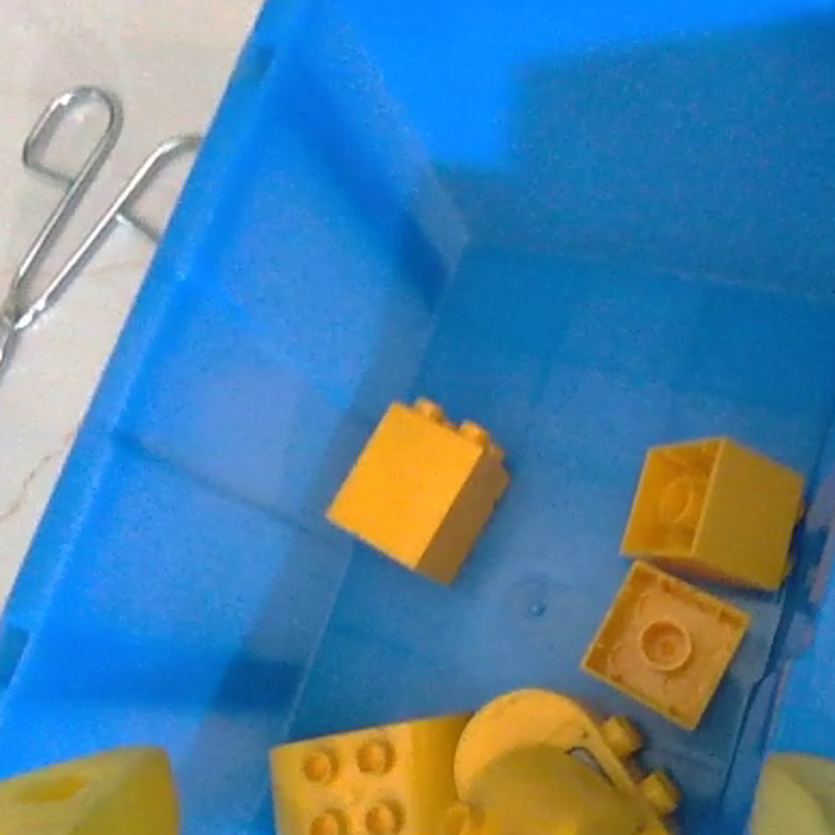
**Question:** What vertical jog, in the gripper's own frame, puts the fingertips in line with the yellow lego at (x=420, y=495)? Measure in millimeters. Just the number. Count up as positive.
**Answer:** -32

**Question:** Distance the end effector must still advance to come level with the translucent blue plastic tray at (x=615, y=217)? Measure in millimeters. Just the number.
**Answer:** 178

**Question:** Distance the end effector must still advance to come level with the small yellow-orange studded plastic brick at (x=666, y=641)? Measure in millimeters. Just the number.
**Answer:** 110

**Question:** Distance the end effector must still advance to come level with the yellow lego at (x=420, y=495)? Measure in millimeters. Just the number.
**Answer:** 134

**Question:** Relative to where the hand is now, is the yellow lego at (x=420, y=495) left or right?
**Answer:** left

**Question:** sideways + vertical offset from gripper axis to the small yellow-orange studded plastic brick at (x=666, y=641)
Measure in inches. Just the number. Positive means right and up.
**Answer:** (2.1, -2.4)

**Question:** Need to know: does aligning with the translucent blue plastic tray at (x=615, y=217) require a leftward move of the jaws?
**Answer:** No.

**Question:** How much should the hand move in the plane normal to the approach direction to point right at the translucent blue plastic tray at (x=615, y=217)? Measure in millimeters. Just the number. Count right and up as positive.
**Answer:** (42, 35)

